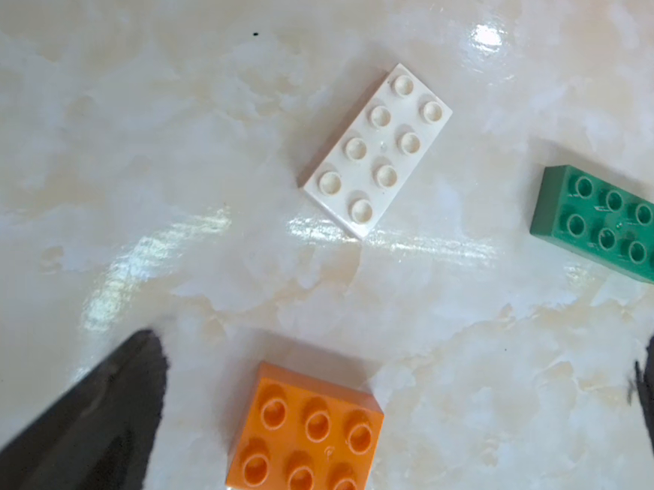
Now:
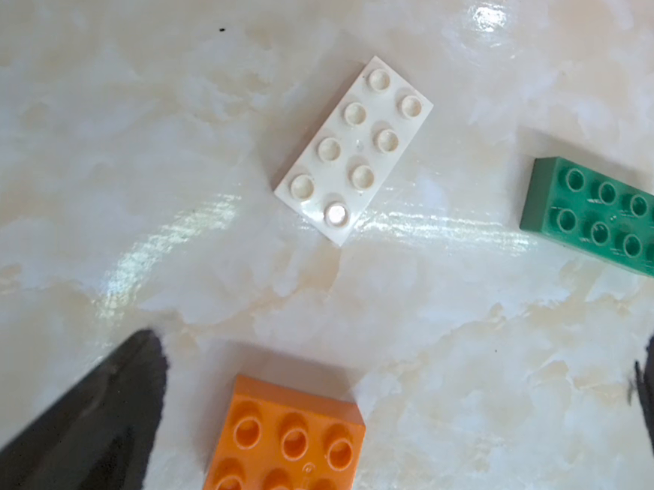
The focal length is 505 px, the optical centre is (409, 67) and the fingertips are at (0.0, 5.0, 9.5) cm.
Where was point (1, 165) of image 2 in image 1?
[48, 153]
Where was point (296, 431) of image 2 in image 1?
[319, 414]
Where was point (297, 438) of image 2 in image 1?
[321, 422]
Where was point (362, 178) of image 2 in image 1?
[385, 178]
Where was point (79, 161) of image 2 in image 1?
[120, 152]
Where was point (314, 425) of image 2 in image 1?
[336, 410]
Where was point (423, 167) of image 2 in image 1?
[439, 172]
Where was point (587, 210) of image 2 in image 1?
[594, 217]
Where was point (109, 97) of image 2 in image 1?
[149, 94]
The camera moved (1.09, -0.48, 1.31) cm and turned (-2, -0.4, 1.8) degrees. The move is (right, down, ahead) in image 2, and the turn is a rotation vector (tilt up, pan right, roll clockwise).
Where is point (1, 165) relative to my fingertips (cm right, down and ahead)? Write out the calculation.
Same point in image 1: (48, 153)
Lens distortion: small
With the camera's turn undone = (48, 153) rotated by (2, 0.4, -1.8) degrees = (58, 146)
Shift in x = 58 - 1 = 57 px
Pixels from centre = 58 - 409 = -351 px
Depth = (focal length * move right - pixels from centre * move ahead) / shift = (505 * 1.09 - (-351) * 1.31) / 57 = (550.45 - (-459.81)) / 57 = 1010.26 / 57 = 17.7 cm
Right of the camera ~ -14.3 cm
Down from the camera ~ 3.2 cm
Offset = (right, down, depth) - fingertips = (-14.3, 3.2, 17.7) - (0.0, 5.0, 9.5) = (-14.3, -1.8, 8.2) cm
Between the fingers? no
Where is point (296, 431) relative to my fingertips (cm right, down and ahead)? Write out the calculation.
Same point in image 1: (319, 414)
Lens distortion: small
With the camera's turn undone = (319, 414) rotated by (2, 0.4, -1.8) degrees = (335, 391)
Shift in y = 391 - 431 = -40 px
Pixels from centre = 391 - 67 = 324 px
Depth = (focal length * move down - pixels from centre * move ahead) / shift = (505 * (-0.48) - 324 * 1.31) / (-40) = (-242.4 - 424.44) / (-40) = -666.84 / (-40) = 16.7 cm
Right of the camera ~ -3.7 cm
Down from the camera ~ 11.3 cm
Offset = (right, down, depth) - fingertips = (-3.7, 11.3, 16.7) - (0.0, 5.0, 9.5) = (-3.7, 6.3, 7.2) cm
Between the fingers? no
